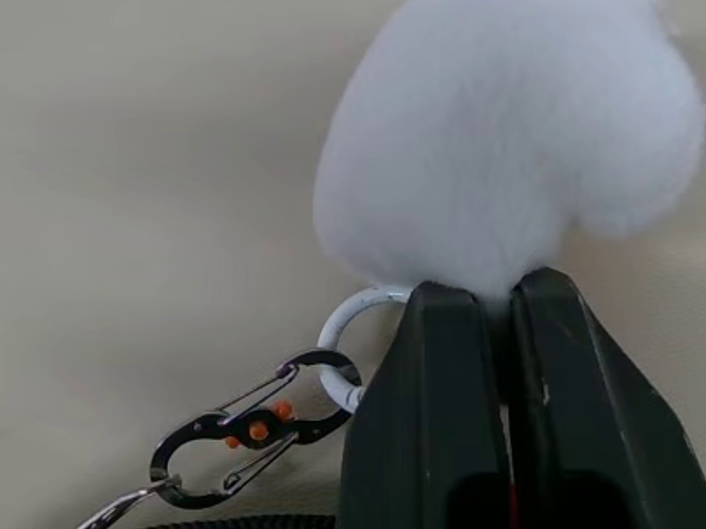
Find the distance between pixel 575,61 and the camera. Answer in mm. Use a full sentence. From the viewpoint of this photo, pixel 575,61 is 80 mm away.
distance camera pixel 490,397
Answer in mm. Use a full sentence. The depth of pixel 490,397 is 67 mm.
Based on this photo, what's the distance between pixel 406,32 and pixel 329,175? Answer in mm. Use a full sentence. A straight line from pixel 406,32 to pixel 329,175 would be 22 mm long.
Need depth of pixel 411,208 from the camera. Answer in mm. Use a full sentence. The estimated depth of pixel 411,208 from the camera is 85 mm.
